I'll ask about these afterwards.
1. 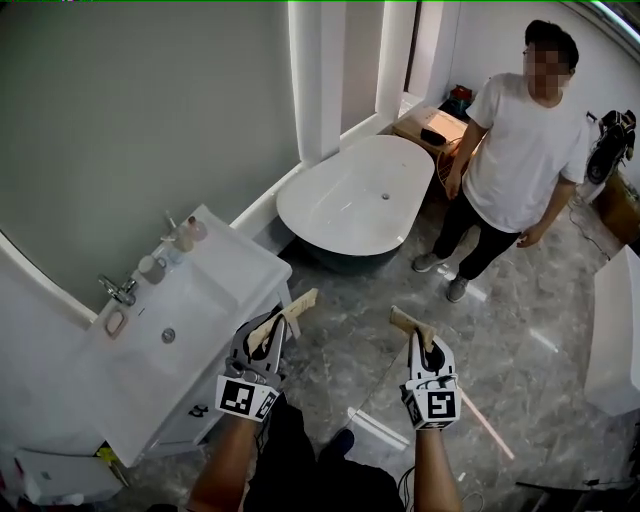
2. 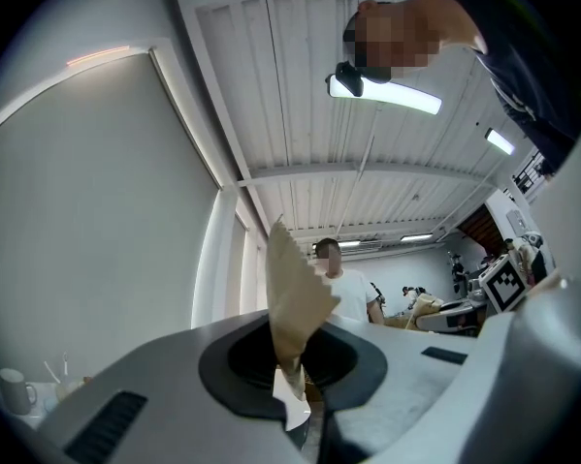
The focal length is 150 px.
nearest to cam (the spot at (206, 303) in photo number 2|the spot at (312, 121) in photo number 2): The spot at (206, 303) in photo number 2
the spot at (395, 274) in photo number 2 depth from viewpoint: 405 centimetres
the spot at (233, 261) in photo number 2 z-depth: 199 centimetres
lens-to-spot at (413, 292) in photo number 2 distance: 314 centimetres
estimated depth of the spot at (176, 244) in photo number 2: 97 centimetres
